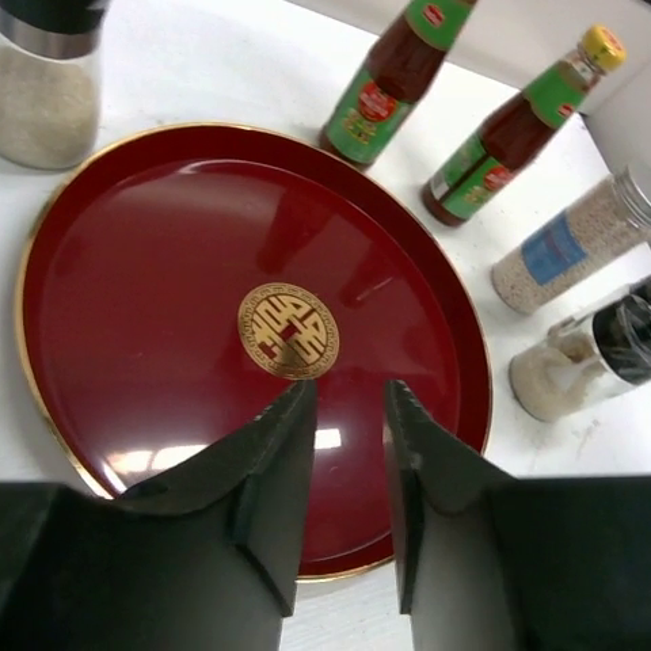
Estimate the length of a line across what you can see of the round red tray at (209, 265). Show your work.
Real span ≈ 29.4 cm
Opposite edges: (28, 247), (486, 435)
Span in pixels = √((486 − 28)² + (435 − 247)²) = 495 px
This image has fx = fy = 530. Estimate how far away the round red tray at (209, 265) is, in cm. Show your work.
Distance = focal length × real span ÷ span in pixels = 530 × 29.4 ÷ 495 = 31.5 cm
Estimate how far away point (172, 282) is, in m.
0.317
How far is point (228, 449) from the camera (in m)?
0.094
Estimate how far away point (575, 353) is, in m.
0.395
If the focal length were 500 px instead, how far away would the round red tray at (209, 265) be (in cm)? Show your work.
Distance = focal length × real span ÷ span in pixels = 500 × 29.4 ÷ 495 = 29.7 cm
